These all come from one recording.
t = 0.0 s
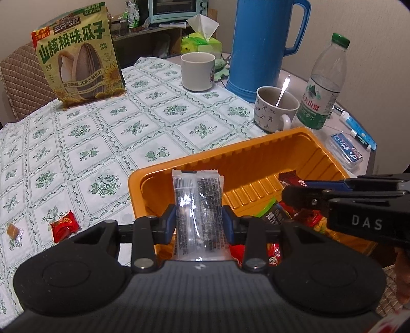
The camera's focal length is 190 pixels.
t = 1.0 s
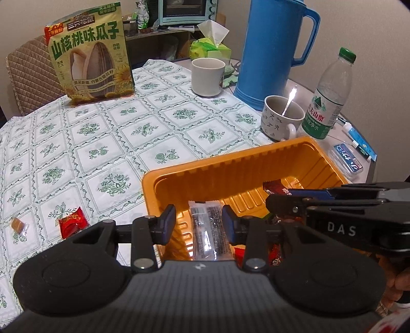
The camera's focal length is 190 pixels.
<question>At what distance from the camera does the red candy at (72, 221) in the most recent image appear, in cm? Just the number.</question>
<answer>21.0</answer>
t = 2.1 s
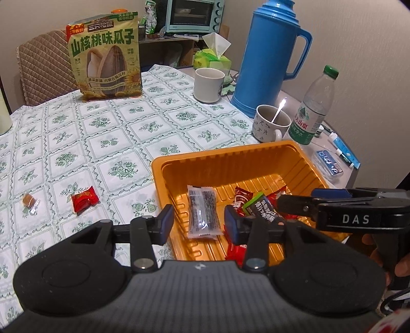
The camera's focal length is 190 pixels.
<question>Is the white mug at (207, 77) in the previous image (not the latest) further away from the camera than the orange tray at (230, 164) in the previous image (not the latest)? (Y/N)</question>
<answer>Y</answer>
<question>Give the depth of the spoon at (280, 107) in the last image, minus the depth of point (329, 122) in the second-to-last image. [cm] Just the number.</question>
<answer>12.6</answer>
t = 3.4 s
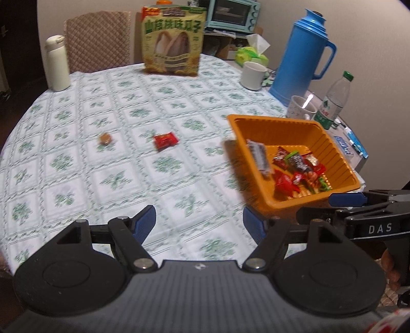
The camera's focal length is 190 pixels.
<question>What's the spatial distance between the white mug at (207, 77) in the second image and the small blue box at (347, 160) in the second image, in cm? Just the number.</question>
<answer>36.5</answer>
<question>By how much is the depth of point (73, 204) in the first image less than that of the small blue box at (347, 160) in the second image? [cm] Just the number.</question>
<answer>6.9</answer>
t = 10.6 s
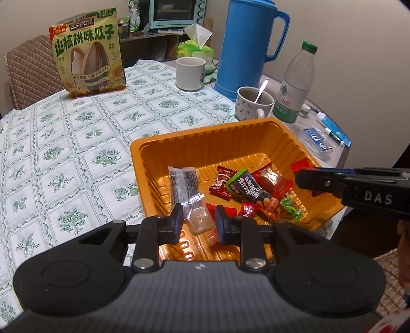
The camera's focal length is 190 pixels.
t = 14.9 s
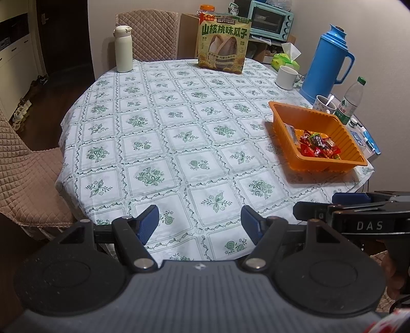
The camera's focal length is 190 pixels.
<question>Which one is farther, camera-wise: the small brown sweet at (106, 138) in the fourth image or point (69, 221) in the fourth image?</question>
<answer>small brown sweet at (106, 138) in the fourth image</answer>
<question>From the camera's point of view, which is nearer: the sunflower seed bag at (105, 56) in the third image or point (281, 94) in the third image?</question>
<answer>sunflower seed bag at (105, 56) in the third image</answer>
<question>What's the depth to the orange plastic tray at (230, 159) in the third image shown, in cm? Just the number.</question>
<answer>30.5</answer>
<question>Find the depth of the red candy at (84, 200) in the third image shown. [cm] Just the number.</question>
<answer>25.5</answer>
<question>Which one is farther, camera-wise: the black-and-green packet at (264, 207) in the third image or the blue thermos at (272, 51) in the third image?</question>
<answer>blue thermos</answer>
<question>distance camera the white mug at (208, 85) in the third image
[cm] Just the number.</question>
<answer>48.2</answer>
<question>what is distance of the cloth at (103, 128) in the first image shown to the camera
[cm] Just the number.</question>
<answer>35.5</answer>
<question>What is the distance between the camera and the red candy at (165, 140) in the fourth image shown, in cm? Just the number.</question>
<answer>36.8</answer>
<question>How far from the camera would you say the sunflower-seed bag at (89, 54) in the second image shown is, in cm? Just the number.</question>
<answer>32.8</answer>
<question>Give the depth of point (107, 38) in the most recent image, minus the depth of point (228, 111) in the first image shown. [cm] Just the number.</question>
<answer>74.1</answer>
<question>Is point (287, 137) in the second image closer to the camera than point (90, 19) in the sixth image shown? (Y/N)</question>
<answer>Y</answer>
